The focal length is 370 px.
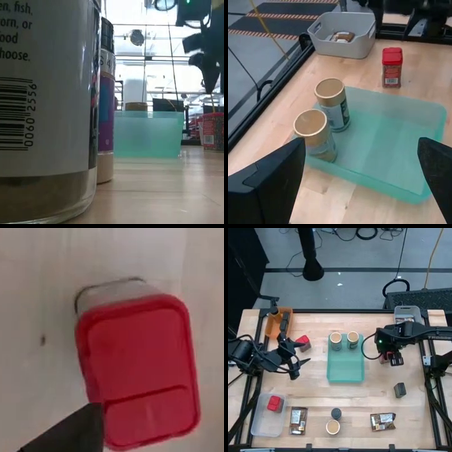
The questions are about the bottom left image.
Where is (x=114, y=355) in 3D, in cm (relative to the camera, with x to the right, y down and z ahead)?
(0.1, 0.6, 14.7)

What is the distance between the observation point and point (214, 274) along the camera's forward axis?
0.739 ft

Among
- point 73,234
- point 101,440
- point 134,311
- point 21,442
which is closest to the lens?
point 101,440

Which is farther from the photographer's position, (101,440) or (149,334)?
(149,334)

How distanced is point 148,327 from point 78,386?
0.102 m

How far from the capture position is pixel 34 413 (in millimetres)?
237

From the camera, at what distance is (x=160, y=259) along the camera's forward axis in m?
0.220

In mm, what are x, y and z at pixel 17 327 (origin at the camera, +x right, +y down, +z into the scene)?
(-55, -7, 223)

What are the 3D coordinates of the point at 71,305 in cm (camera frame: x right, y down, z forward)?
(-2.3, -2.1, 22.3)

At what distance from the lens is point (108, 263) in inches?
8.60

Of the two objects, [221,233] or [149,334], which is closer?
[149,334]

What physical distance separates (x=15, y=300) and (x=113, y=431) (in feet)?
0.345

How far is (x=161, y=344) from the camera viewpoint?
0.486ft

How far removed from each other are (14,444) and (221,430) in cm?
14.2

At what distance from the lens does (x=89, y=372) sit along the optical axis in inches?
5.87

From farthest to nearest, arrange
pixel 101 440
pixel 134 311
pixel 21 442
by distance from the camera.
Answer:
1. pixel 21 442
2. pixel 134 311
3. pixel 101 440

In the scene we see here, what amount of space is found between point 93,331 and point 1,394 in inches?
4.45

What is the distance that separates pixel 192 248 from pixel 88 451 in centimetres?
16.6

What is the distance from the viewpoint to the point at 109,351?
0.147 metres

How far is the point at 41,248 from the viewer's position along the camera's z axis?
21.3cm

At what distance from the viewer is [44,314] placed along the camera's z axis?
0.729 feet

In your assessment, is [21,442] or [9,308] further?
[21,442]
